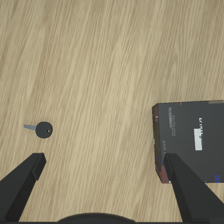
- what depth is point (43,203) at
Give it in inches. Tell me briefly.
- The camera is separated from point (43,203) by 10 in.
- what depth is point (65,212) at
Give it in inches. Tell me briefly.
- The camera is separated from point (65,212) by 10 in.
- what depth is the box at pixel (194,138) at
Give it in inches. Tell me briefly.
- The camera is separated from the box at pixel (194,138) by 7 in.
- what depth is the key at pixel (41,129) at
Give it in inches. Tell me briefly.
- The camera is separated from the key at pixel (41,129) by 10 in.
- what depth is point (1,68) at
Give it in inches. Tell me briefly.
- The camera is separated from point (1,68) by 11 in.
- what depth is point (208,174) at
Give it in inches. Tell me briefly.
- The camera is separated from point (208,174) by 7 in.
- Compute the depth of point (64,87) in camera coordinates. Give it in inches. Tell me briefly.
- From the lens, point (64,87) is about 10 in away.
